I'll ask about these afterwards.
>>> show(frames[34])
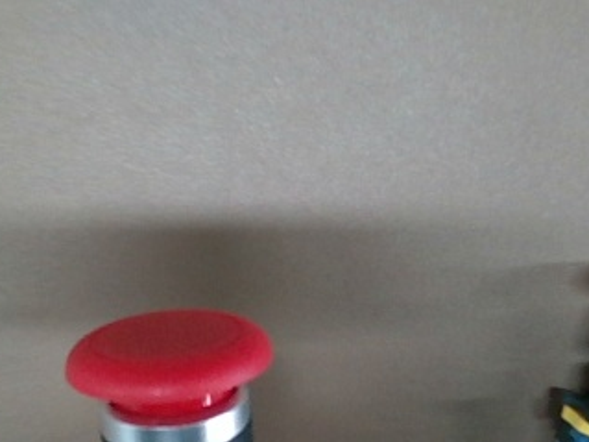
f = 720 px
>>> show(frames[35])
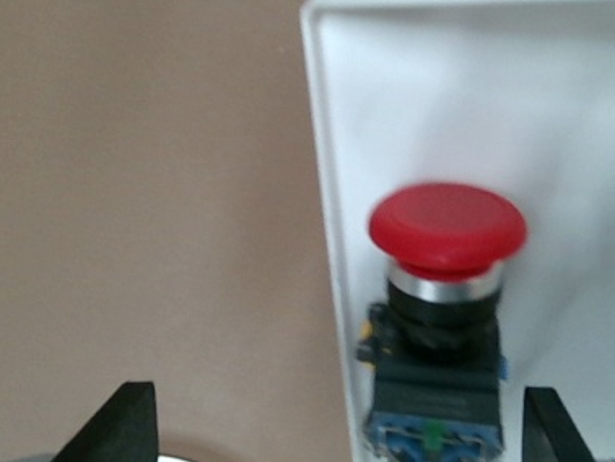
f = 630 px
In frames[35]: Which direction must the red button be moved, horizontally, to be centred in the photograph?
Left
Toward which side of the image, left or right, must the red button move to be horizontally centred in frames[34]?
Right
